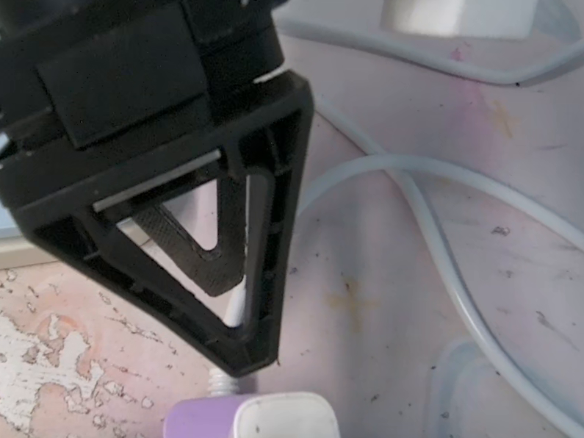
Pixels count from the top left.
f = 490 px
Point (186, 134) appears at a camera distance of 9.5cm.
Out of point (223, 329) and point (348, 334), closest to the camera is point (223, 329).
The actual distance between point (532, 198) and point (223, 329) is close to 21.0cm.
The distance between the lens and point (498, 290) is 26.2cm.
The camera's distance to point (367, 270) comes out to 25.2cm.
